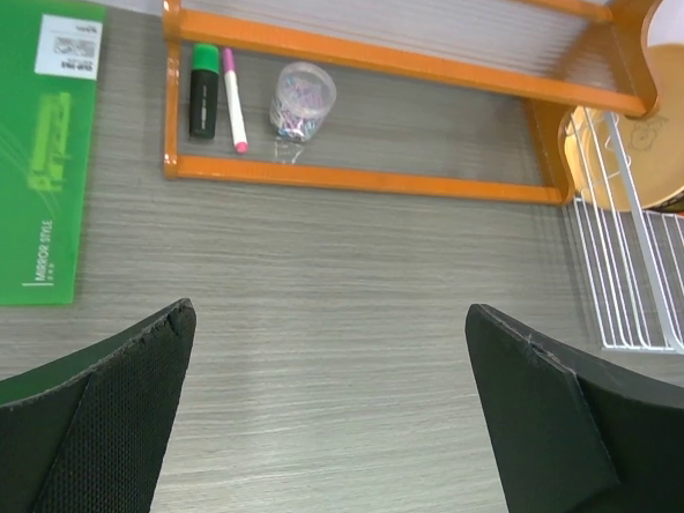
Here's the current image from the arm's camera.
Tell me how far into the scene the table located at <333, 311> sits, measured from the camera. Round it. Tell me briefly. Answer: 18 inches or so.
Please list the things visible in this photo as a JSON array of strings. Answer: ["green flat item with a white label", "black marker with a green cap", "white and pink pen", "clear container of small colourful items", "orange-brown wooden shelf", "white wire rack", "round tan object", "grey wood-grain surface", "two dark gripper fingers"]
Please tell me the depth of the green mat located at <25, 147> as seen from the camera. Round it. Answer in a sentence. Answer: The green mat located at <25, 147> sits about 16 inches away.
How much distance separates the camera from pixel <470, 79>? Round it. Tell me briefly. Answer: Estimated at 16 inches.
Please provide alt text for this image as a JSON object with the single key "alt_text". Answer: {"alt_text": "View from above of a grey wood-grain surface with stationery by a wooden shelf, a green flat item at the left, a white wire rack at the right and two dark gripper fingers in the foreground."}
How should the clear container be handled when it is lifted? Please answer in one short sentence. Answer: Grip it gently by its sides and keep it upright so that the small colourful items inside do not spill.
